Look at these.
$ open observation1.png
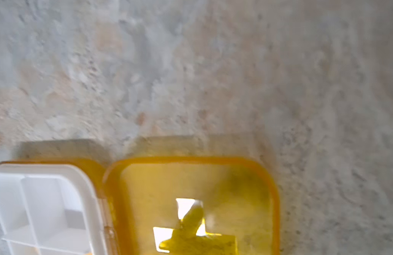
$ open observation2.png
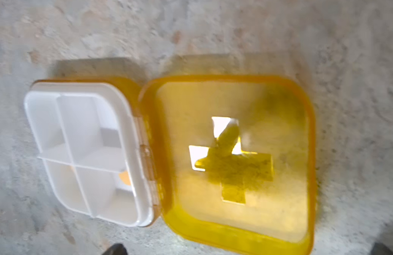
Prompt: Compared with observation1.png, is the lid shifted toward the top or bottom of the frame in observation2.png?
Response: top

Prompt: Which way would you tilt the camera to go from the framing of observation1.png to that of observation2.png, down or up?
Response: down

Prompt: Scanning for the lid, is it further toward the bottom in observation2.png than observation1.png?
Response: no

